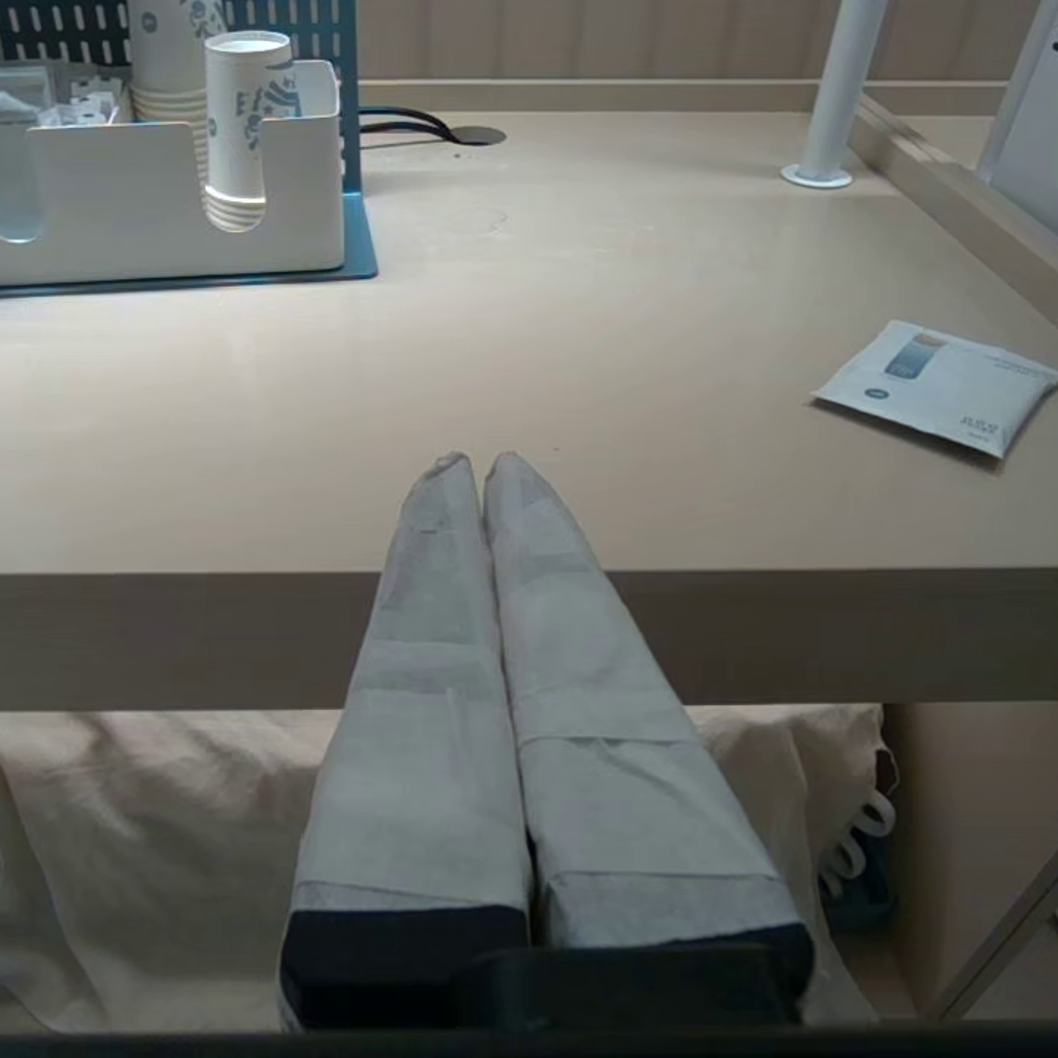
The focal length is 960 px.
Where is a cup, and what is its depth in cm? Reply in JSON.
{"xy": [250, 56], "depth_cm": 57.1}
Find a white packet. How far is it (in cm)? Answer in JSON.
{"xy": [929, 379], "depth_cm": 53.4}
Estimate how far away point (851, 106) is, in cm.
75.5
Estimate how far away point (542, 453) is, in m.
0.489
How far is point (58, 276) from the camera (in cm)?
63.0
